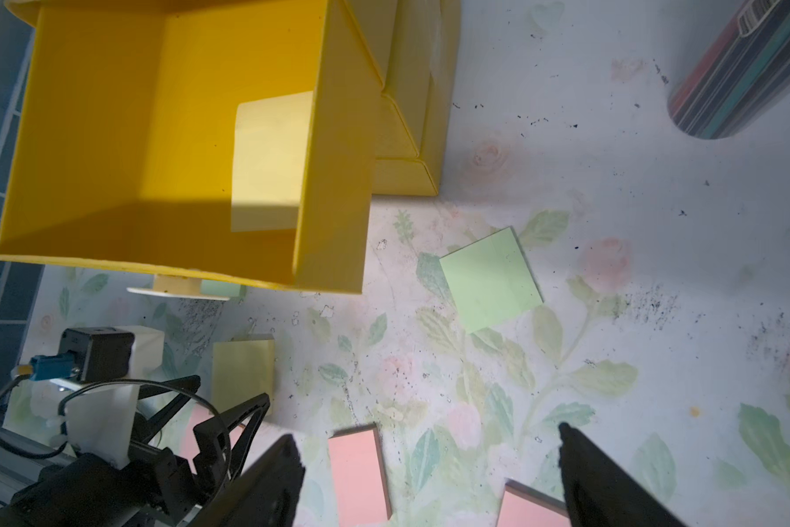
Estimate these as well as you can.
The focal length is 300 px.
If the pale green sticky note near <486, 270> got shoved away from the yellow sticky note near <272, 122>, would it move to the right from the camera's view? Answer: yes
In 'from the camera, the yellow sticky note near <272, 122> is on the ___ of the pale green sticky note near <486, 270>', which option is correct, left or right? Answer: left
Sorting by position in the frame with the lowest in the image listed first, which of the pale green sticky note near <486, 270> or the yellow sticky note near <272, 122> comes first? Answer: the pale green sticky note
